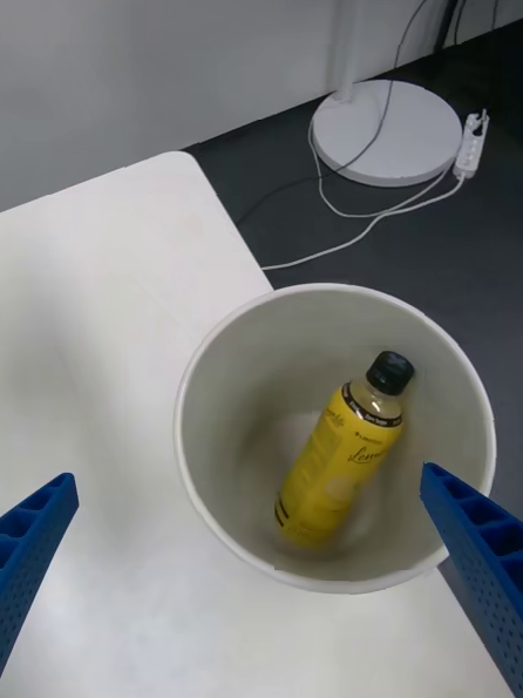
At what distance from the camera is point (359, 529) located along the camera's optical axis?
453 mm

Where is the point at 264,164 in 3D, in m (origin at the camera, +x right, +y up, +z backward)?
(0.011, 0.713, -1.780)

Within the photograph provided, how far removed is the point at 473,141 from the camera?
1735mm

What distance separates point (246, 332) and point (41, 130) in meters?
1.50

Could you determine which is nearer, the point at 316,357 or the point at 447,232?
the point at 316,357

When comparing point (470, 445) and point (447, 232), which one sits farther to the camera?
point (447, 232)

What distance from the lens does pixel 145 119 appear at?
1633 mm

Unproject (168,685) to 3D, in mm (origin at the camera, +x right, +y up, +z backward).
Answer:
(-87, -315, -424)

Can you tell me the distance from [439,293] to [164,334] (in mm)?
1122

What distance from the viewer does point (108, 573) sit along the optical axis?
470 mm

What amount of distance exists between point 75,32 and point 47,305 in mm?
1116

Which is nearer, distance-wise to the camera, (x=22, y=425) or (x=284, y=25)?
(x=22, y=425)

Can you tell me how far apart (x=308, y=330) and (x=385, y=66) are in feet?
6.74

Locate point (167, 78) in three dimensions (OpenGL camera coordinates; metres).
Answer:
(-0.321, 0.923, -1.548)

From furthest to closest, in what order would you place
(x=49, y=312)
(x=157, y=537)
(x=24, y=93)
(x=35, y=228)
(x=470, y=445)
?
(x=24, y=93)
(x=35, y=228)
(x=49, y=312)
(x=157, y=537)
(x=470, y=445)

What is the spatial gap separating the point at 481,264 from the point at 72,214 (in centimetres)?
130.0

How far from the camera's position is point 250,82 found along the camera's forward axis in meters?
1.72

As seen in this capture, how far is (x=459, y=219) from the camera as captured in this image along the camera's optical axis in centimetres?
161.0

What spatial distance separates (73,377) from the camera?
1.886ft

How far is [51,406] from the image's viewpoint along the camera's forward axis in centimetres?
55.7

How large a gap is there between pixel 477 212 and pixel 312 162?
630 millimetres

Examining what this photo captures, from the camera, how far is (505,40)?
209.1 centimetres

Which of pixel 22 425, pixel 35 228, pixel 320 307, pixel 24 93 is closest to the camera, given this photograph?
pixel 320 307
